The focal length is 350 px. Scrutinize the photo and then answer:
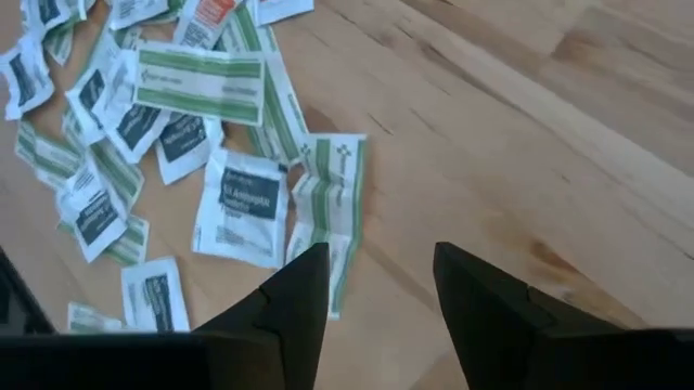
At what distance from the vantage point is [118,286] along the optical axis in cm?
22.8

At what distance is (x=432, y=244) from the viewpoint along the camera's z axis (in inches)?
5.61

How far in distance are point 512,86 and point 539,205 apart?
45mm

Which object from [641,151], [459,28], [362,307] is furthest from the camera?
[362,307]

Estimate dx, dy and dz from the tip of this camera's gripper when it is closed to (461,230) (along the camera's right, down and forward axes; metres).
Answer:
(0.032, -0.004, 0.028)

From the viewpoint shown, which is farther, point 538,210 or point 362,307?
point 362,307

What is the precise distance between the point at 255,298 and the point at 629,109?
0.128 metres

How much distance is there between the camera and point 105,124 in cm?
21.6

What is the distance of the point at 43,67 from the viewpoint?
0.246 meters

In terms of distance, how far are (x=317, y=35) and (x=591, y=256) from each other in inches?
5.60

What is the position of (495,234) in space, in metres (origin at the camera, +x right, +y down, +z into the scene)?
(0.054, 0.015, 0.132)

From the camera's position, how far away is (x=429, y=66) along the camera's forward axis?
0.140 metres

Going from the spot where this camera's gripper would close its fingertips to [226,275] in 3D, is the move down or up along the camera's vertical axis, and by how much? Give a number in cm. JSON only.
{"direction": "down", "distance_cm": 2.6}

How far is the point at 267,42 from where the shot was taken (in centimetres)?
17.0

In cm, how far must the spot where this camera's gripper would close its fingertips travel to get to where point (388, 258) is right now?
4.3

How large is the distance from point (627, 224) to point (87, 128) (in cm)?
29.0

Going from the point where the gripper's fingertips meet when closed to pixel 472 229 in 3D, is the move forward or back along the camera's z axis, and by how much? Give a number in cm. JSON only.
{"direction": "forward", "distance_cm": 2.7}

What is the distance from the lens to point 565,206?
4.82 inches

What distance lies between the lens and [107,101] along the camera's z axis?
21.5 centimetres

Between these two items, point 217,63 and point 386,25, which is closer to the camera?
point 386,25

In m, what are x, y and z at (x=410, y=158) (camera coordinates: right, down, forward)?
(0.024, -0.015, 0.145)

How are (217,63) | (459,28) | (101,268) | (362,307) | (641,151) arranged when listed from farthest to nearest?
(101,268) → (217,63) → (362,307) → (459,28) → (641,151)

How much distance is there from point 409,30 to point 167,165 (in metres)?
0.151

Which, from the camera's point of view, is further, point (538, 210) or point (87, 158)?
point (87, 158)

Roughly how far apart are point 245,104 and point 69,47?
0.520 feet

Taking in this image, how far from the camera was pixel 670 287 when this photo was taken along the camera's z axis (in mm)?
112

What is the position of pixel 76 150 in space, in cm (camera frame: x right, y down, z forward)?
(-19.0, -3.0, 23.8)
